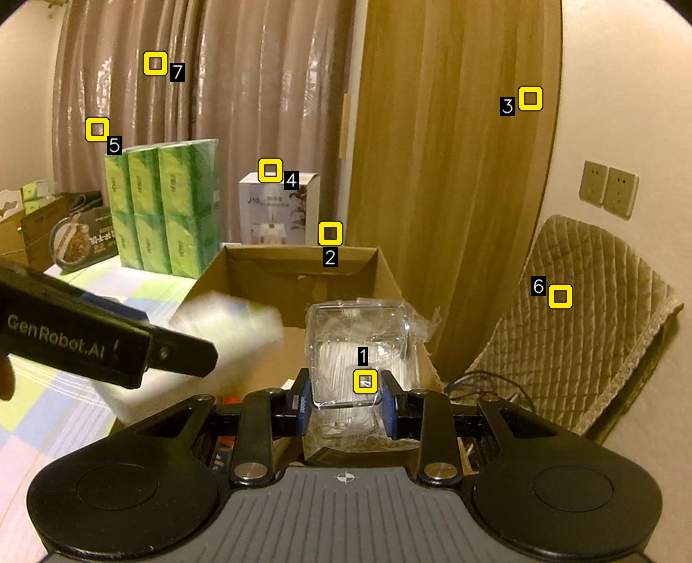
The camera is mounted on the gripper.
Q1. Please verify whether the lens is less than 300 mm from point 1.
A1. Yep

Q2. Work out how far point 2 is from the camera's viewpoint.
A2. 1549 mm

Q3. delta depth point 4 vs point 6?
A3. 860 mm

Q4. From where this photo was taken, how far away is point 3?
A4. 577 mm

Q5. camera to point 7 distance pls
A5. 1064 mm

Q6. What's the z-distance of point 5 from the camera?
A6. 1218 mm

